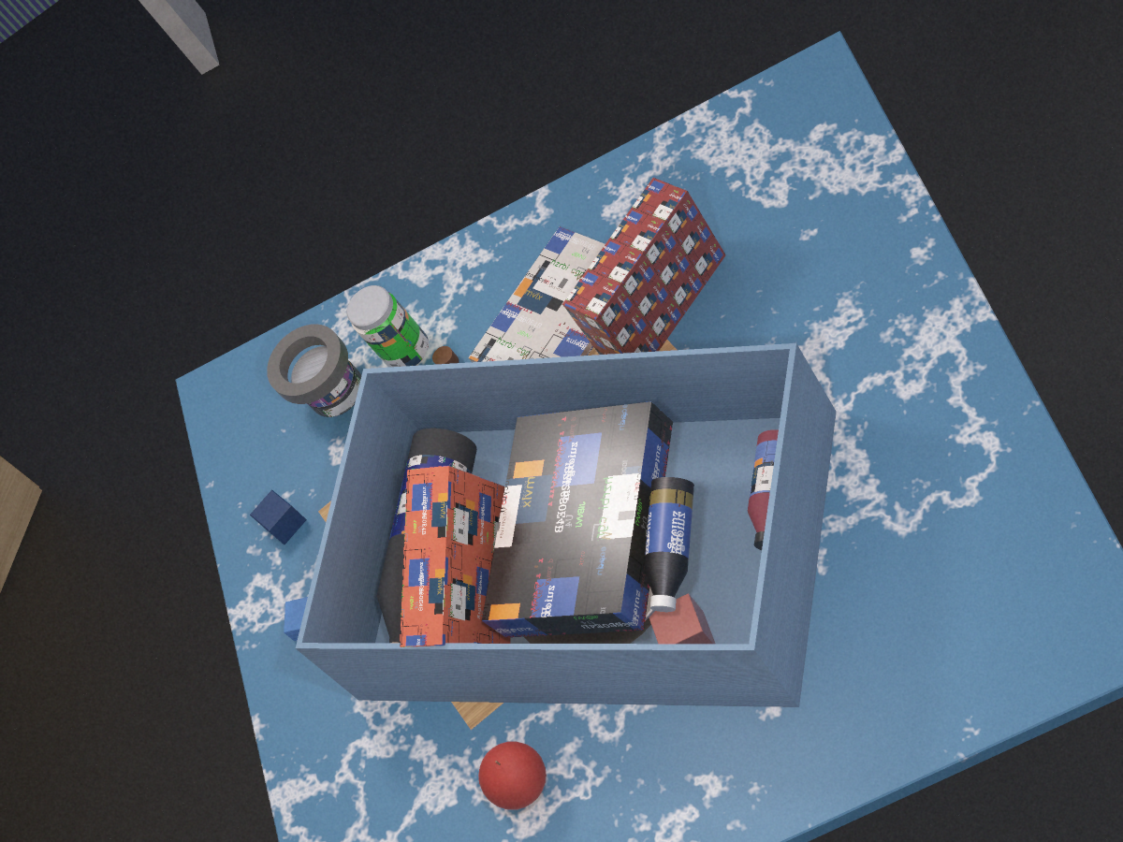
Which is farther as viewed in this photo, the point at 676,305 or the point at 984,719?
the point at 676,305

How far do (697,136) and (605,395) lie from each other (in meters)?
0.475

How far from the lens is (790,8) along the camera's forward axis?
4.296 metres

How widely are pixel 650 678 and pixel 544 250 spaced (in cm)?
74.1

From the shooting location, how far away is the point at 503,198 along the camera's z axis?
4.348 meters

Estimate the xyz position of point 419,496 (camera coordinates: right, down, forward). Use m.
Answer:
(-0.173, 0.092, 2.595)

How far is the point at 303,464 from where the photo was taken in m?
2.989

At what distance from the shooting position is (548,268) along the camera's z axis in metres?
2.969

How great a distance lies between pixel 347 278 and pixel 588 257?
1539mm

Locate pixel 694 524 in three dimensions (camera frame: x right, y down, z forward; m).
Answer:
(0.169, 0.131, 2.683)

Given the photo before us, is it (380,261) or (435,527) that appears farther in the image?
(380,261)

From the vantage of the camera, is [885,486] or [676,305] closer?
[885,486]

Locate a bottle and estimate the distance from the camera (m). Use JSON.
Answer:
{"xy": [668, 539], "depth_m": 2.511}

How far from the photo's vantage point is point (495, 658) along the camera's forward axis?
8.309 ft

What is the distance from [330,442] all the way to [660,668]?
2.386 feet

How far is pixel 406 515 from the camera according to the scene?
8.523 ft

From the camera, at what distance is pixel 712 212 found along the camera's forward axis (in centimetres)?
292.3

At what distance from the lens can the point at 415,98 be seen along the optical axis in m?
4.594
